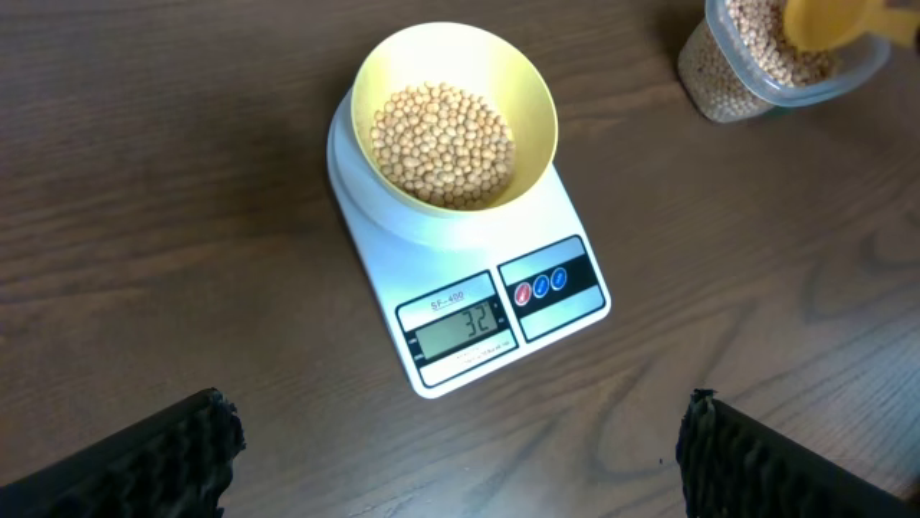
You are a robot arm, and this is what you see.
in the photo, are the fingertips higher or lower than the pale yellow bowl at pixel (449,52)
lower

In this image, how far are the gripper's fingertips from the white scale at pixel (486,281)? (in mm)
212 mm

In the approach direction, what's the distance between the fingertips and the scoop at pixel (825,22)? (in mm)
331 mm

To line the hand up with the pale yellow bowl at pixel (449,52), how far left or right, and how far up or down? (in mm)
left: 9 mm, then up: 60 mm

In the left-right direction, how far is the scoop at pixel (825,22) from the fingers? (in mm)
right: 280 mm

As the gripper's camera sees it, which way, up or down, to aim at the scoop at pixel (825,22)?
up

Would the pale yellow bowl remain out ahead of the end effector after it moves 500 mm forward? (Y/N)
N

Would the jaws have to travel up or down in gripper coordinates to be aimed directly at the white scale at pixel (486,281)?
down

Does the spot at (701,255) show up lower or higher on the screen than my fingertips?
higher

